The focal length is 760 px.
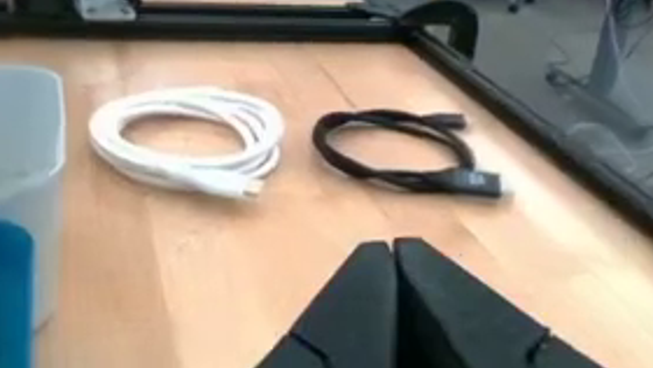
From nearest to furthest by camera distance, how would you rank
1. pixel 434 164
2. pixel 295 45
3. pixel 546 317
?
pixel 546 317 → pixel 434 164 → pixel 295 45

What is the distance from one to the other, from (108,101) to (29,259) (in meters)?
0.32

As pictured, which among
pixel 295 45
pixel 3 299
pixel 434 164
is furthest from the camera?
pixel 295 45

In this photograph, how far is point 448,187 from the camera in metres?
0.50

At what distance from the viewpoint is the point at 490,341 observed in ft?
0.24

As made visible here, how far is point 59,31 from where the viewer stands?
697 millimetres

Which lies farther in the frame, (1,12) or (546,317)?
(1,12)

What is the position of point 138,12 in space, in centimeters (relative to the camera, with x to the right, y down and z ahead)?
(-18.6, -17.0, 73.8)

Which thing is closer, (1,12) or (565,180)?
(565,180)

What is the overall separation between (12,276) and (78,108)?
289 mm

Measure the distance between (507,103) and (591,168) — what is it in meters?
0.12

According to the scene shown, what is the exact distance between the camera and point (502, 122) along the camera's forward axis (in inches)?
25.03

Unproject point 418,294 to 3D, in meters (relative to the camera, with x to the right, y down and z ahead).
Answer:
(0.010, 0.012, 0.085)

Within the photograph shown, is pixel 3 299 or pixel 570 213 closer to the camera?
pixel 3 299

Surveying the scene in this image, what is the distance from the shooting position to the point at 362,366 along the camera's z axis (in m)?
0.07

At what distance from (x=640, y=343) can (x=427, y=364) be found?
346 mm

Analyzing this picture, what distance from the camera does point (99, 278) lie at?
380 millimetres

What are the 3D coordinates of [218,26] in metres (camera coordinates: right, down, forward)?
(-0.108, -0.157, 0.742)

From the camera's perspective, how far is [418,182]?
502mm

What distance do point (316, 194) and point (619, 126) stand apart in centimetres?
282.7

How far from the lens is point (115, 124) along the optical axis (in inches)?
19.95

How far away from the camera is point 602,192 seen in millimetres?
530
